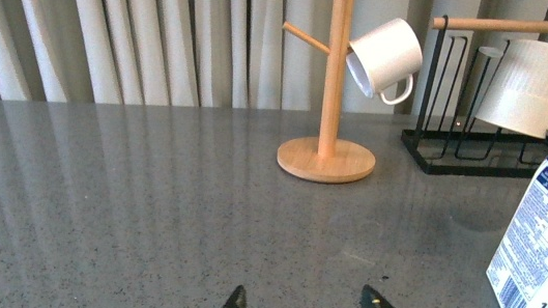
Q: Sideways adjustment for the small cup? Measure in cm. Use a full sentence.
A: The lateral offset of the small cup from the gripper fingertips is 13.1 cm to the right.
Q: how far in front of the tool tip is the small cup, along the approach
Measure in cm. Use a full sentence.
A: Measured along the approach axis, the fingertips are short of the small cup by 39.3 cm.
Q: Find the left/right offset of the wooden stand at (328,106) relative to the tips of the gripper. Measure in cm. Use a full sentence.
A: Measured sideways from the fingers, the position of the wooden stand is 7.5 cm to the right.
Q: What forward distance along the approach axis separates the fingertips from the wooden stand? Measure in cm. Use a full sentence.
A: In the gripper's forward direction, the gap from the tips to the wooden stand measures 41.0 cm.
